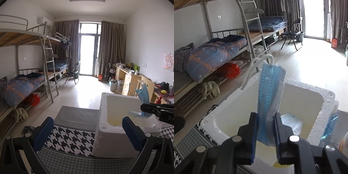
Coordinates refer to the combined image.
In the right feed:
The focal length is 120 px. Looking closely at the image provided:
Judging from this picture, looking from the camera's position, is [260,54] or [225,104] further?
[260,54]

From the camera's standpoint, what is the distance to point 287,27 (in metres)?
3.140

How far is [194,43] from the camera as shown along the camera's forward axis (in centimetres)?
197.2

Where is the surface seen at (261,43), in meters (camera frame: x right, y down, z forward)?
(0.005, -0.948, 2.496)

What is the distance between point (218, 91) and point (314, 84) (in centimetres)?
138.4

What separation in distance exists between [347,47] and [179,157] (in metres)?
2.905

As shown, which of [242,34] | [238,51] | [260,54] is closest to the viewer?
[238,51]

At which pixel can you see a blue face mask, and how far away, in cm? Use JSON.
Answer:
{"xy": [271, 89], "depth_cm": 10.6}

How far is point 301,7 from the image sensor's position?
2.752 meters

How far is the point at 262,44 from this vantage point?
2490 millimetres

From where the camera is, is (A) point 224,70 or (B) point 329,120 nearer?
(B) point 329,120

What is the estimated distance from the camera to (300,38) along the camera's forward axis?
2852 millimetres

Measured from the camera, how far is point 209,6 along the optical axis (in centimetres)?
193.9

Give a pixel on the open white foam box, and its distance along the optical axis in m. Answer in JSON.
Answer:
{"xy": [327, 108], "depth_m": 0.162}

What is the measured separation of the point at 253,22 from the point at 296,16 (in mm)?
1236

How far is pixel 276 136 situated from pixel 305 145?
0.026 metres

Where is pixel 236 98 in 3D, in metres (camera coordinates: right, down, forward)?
(-0.046, 0.020, 0.215)

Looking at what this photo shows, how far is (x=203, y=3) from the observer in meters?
1.774

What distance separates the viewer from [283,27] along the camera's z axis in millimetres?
2944
